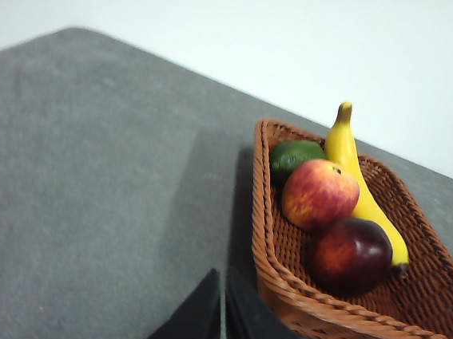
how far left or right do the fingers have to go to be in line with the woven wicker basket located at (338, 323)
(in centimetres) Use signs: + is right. +6.8
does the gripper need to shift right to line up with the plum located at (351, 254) yes
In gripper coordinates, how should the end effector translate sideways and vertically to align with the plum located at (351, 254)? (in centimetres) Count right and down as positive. [+9.7, +7.3]
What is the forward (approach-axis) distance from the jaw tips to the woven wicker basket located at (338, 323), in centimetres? 7.3
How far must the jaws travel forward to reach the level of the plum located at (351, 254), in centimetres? 14.0
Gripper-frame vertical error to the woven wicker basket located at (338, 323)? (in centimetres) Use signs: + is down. +8.0
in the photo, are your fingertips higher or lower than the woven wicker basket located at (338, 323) higher
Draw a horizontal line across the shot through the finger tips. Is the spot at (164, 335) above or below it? below
